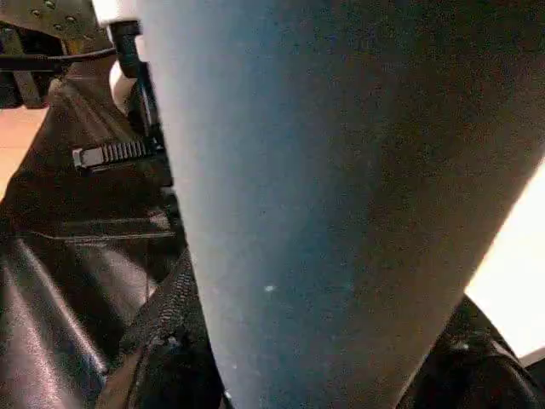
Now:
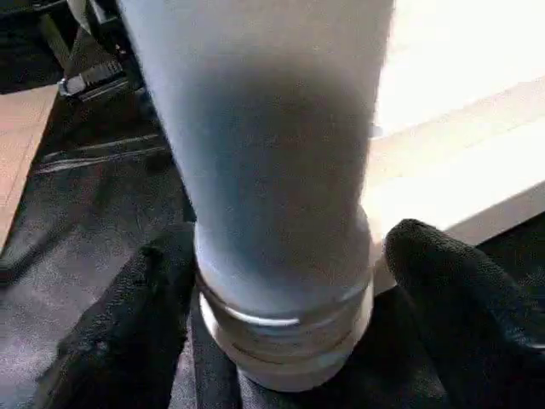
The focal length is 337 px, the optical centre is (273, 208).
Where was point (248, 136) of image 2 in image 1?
moved
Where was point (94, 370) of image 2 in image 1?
on the gripper
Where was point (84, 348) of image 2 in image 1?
on the gripper
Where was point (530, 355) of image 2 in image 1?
on the gripper
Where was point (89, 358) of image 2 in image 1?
on the gripper
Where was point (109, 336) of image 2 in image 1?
on the gripper
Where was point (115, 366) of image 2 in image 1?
on the gripper
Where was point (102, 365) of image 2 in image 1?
on the gripper
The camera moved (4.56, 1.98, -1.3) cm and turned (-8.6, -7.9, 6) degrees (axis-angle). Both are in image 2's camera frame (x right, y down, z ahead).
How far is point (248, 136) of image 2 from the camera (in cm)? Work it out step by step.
Match in image 1: it moved, so can't triangulate
Depth by eye ≈ 4.6 cm
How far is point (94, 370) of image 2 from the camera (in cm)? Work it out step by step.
Match in image 1: it moves with the camera, so can't triangulate
Depth by eye ≈ 5.4 cm
